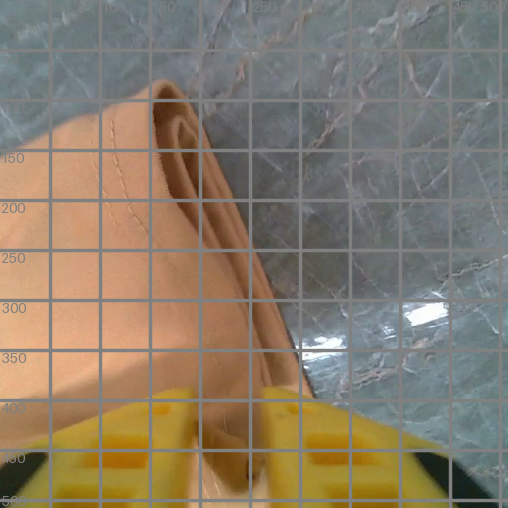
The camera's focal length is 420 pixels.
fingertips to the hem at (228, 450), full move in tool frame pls 0.0 centimetres left; 1.7 centimetres down; 0.2 centimetres forward
